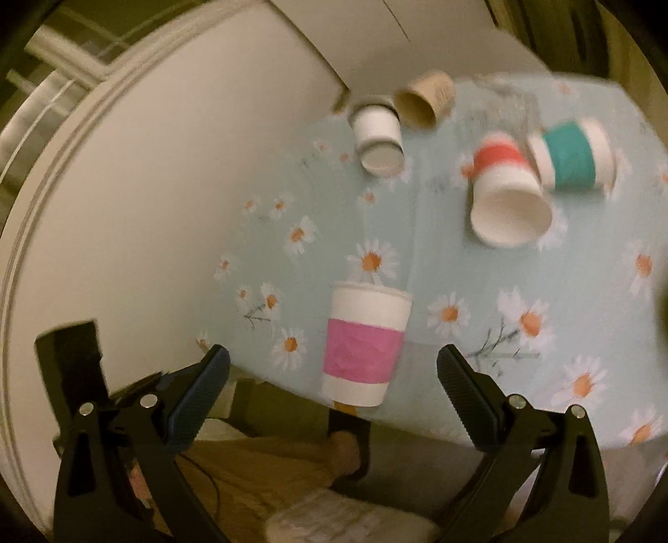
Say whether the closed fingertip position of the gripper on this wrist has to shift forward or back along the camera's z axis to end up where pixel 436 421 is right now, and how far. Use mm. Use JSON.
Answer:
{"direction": "forward", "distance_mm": 46}

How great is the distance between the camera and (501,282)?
7.36 inches

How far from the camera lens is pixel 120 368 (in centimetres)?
50.9

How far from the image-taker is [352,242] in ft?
0.985

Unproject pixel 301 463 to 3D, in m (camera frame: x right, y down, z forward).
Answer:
(-0.054, 0.346, 0.388)

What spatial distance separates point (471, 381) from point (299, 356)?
0.740 ft

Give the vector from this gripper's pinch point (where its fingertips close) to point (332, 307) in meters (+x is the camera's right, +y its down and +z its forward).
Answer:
(0.001, -0.014, 0.069)

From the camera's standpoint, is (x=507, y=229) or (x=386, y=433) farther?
(x=386, y=433)

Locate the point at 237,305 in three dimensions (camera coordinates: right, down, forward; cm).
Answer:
(-14.7, 4.4, 38.7)

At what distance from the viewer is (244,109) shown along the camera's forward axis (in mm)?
803

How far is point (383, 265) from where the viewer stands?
0.264m

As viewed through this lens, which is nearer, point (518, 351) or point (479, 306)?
point (518, 351)

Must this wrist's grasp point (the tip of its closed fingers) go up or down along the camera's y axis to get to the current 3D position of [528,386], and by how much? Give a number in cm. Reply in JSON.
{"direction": "down", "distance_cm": 4.8}

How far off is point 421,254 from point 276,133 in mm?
972

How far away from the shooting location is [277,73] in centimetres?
90.2

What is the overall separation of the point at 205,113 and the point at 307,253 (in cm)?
75.3

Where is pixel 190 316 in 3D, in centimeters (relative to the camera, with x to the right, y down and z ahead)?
(-43.3, 12.0, 70.4)

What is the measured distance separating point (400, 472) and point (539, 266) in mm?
585

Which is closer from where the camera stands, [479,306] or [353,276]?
[479,306]

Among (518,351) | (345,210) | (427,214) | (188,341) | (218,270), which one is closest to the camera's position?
(518,351)

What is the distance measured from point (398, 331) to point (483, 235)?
0.113 meters

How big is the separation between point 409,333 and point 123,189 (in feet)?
2.503

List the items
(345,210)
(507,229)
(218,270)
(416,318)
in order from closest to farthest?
(507,229) < (416,318) < (345,210) < (218,270)

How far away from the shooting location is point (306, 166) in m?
0.429

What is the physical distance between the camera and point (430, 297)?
0.222m

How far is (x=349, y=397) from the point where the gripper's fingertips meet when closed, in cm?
7.2

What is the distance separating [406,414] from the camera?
0.630 ft
